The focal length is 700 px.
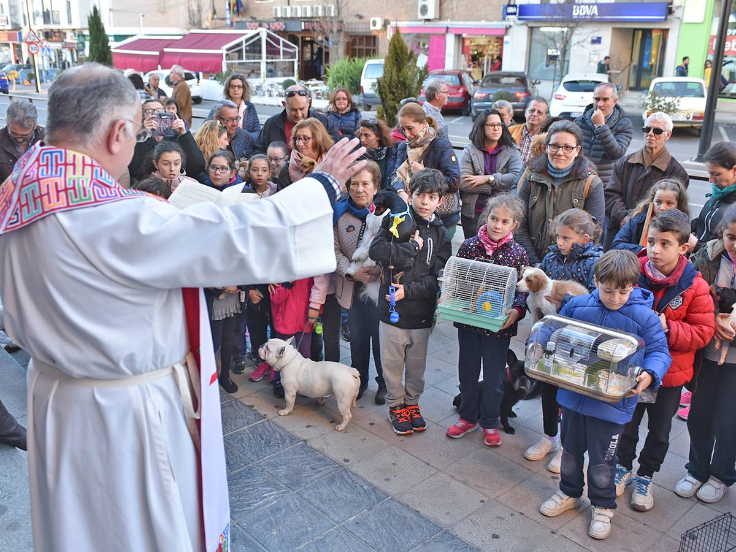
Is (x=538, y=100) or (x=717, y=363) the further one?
(x=538, y=100)

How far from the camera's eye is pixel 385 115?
35.3 feet

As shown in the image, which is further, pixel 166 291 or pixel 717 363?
pixel 717 363

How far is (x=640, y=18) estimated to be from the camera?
29452 mm

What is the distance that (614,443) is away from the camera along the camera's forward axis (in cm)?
366

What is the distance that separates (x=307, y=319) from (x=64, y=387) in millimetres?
3152

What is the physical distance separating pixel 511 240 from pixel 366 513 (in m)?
1.89

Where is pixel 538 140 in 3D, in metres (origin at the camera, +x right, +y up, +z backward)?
(1.55, 1.23, -6.40)

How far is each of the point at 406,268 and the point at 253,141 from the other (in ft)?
12.5

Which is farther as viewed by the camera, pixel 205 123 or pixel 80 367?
pixel 205 123

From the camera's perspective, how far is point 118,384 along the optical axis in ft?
7.13

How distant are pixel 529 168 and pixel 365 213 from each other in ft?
4.92

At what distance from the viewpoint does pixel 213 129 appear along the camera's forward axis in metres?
6.51

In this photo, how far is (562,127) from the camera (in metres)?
5.20

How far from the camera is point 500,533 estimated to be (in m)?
3.72

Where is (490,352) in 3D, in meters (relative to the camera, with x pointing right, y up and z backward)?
(0.79, -0.50, -4.54)

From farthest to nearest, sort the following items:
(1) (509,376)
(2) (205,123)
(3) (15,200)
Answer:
1. (2) (205,123)
2. (1) (509,376)
3. (3) (15,200)

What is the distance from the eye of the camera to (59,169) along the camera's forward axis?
2.01m

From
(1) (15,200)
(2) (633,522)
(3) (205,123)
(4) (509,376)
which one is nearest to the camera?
(1) (15,200)

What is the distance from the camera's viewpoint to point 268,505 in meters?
3.93

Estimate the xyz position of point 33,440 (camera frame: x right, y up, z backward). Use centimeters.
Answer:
(-110, -54, -232)

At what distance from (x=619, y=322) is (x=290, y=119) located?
4891mm

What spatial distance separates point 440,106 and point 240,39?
28990mm
